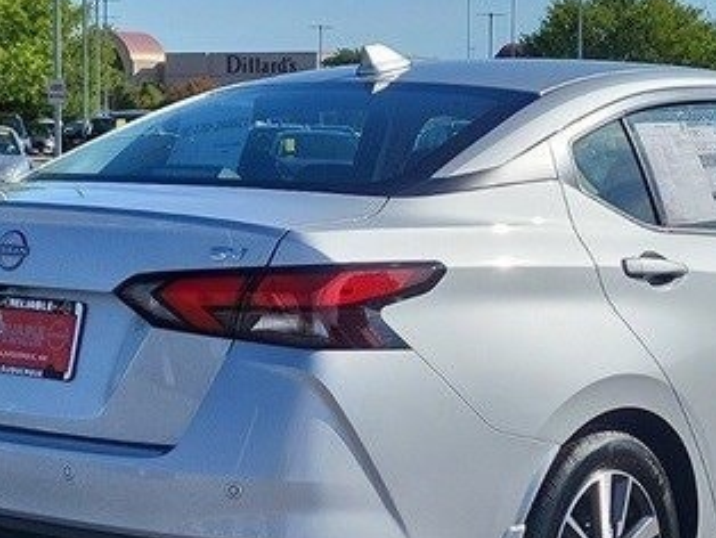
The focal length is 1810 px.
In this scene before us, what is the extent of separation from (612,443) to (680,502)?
18.0 inches

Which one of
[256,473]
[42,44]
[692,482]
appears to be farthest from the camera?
[42,44]

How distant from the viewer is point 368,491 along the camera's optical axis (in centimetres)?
385

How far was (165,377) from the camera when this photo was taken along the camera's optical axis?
3886mm

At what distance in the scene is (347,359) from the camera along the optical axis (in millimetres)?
3837

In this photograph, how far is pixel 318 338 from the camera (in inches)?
151

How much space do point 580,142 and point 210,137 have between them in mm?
1012

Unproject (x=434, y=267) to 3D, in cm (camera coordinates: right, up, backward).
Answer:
(17, 0, -402)

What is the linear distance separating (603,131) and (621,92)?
182mm

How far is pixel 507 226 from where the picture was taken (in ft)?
14.0

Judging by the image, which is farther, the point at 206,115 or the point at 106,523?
the point at 206,115

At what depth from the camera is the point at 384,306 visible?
12.8 ft

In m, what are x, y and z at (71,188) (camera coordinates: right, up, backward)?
(-0.71, 0.20, -4.58)

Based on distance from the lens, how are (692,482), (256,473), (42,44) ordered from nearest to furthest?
(256,473) < (692,482) < (42,44)

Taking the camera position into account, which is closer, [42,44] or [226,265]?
[226,265]

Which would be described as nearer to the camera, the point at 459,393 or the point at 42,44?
the point at 459,393

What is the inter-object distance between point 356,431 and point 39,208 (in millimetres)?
957

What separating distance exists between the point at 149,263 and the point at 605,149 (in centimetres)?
139

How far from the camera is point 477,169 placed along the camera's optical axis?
439cm

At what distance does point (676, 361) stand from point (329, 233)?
1.09 meters

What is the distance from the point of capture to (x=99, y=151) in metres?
5.13

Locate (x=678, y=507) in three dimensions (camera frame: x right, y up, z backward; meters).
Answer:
(0.84, -0.62, -4.70)

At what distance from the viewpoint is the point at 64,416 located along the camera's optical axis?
4005 millimetres
